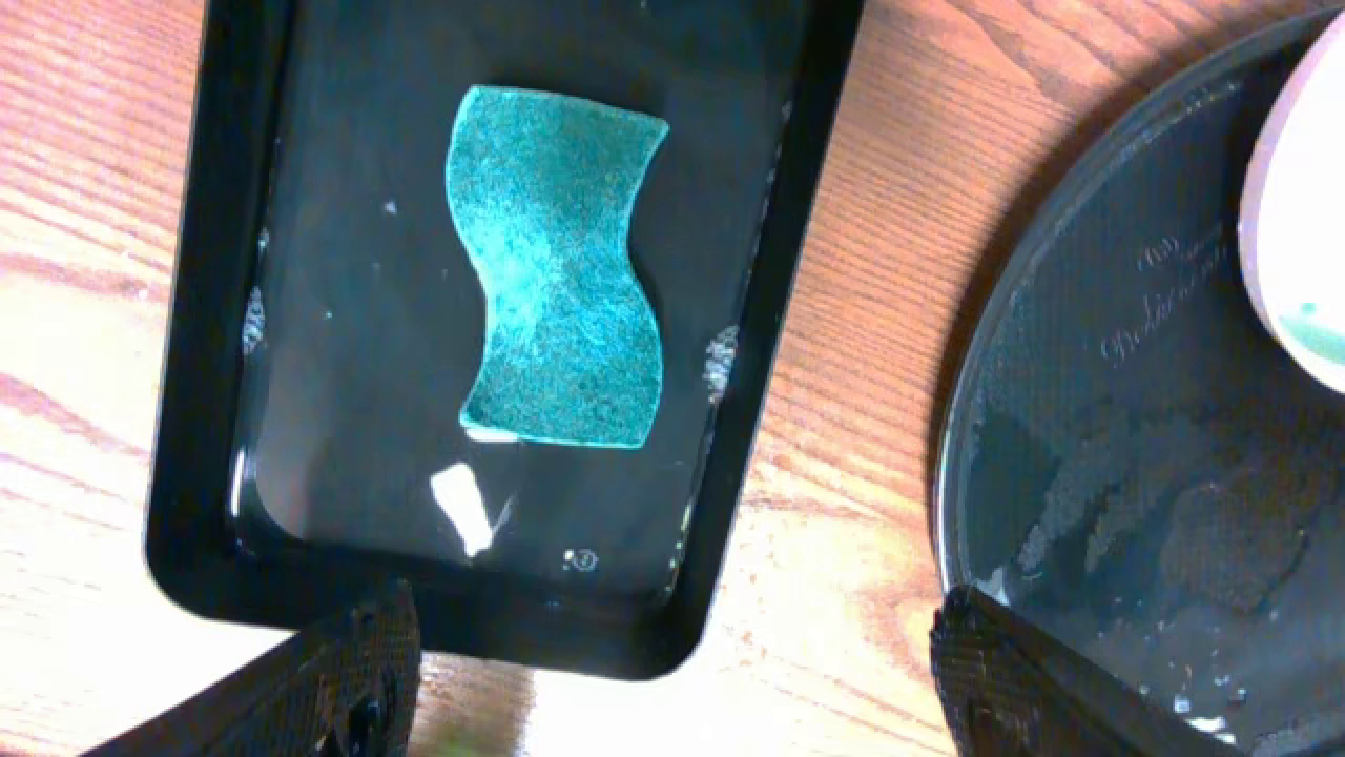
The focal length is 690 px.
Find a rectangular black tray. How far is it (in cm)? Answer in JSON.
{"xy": [309, 432], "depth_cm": 25.2}
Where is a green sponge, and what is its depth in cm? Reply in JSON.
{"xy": [549, 150], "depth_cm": 21.8}
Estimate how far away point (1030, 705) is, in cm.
7.1
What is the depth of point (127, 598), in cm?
25.9
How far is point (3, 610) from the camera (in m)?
0.255
